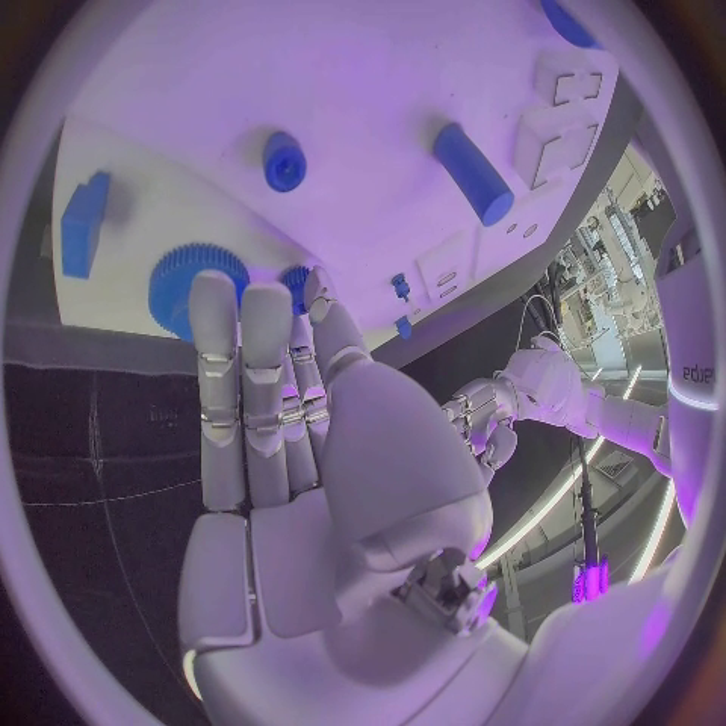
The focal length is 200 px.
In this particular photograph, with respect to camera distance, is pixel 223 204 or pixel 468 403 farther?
pixel 468 403

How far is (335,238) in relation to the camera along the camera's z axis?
11.8 cm

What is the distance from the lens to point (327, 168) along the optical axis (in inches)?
2.95

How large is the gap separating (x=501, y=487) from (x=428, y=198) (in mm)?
1297

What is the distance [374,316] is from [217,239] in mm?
193

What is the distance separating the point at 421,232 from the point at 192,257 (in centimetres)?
14.9

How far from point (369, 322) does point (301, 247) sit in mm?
157

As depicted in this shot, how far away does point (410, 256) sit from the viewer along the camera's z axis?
0.163 metres

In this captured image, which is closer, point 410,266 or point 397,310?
point 410,266

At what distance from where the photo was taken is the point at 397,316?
284 mm

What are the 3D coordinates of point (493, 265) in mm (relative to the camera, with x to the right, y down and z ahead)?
(202, -114, 246)

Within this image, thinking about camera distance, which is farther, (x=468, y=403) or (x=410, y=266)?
(x=468, y=403)

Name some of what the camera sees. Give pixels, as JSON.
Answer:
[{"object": "smaller blue gear", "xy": [297, 283]}]

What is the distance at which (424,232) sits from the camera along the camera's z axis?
0.139 metres

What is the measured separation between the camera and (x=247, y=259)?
0.105 meters

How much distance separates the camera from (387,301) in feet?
0.752

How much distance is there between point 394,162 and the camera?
3.14 inches

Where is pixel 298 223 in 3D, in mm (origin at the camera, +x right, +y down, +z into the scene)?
(-32, -62, 100)
